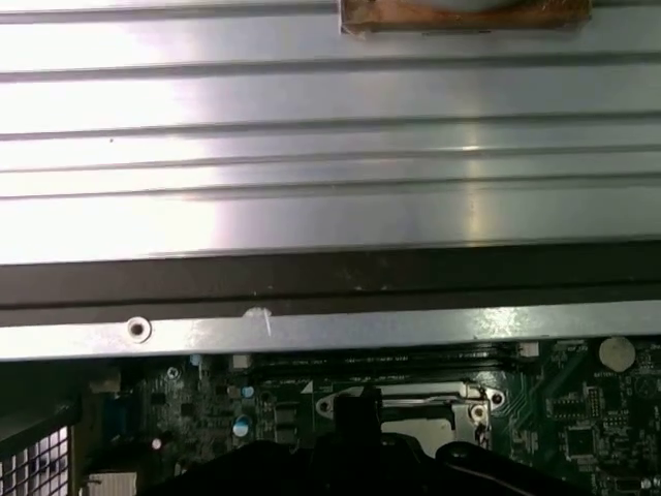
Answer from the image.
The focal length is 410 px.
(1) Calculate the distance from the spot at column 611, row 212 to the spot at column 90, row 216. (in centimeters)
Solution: 32.4 cm
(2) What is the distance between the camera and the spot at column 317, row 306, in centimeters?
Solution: 7.9 cm
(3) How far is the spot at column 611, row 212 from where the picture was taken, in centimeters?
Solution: 25.5 cm
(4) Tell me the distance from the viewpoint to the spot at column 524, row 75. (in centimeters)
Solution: 25.8 cm
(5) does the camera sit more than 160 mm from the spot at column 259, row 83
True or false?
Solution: true
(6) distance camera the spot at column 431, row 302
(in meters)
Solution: 0.079 m
